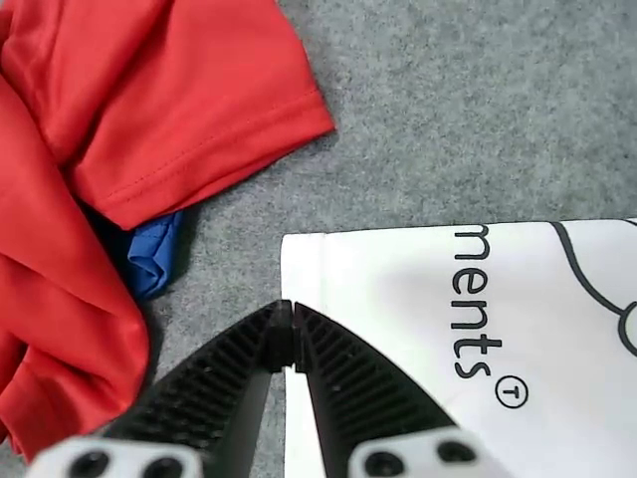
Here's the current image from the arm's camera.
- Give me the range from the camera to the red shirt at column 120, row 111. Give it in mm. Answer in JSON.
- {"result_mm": 188}
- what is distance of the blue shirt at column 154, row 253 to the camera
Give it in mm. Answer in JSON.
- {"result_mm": 193}
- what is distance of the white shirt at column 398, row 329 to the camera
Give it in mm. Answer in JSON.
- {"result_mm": 171}
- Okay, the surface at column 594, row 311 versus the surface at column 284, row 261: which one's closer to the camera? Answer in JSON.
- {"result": "surface at column 594, row 311"}
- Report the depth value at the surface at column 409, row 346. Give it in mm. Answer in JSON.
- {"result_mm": 170}
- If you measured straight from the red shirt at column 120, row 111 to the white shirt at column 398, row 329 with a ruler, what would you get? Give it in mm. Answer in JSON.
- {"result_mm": 142}
